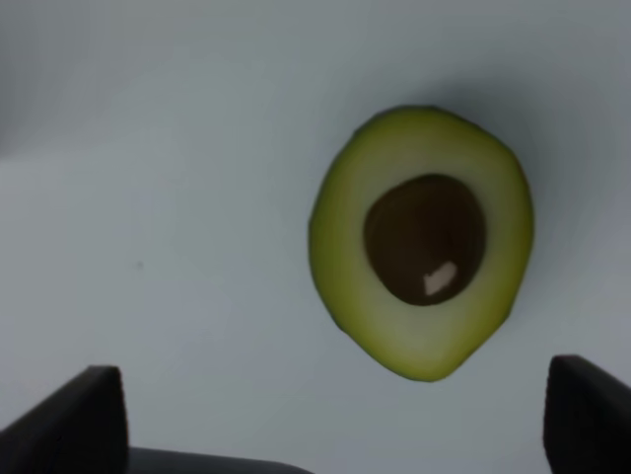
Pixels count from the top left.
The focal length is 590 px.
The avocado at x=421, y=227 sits 6.8 inches from the camera.
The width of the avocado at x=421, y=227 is 2.7 inches.
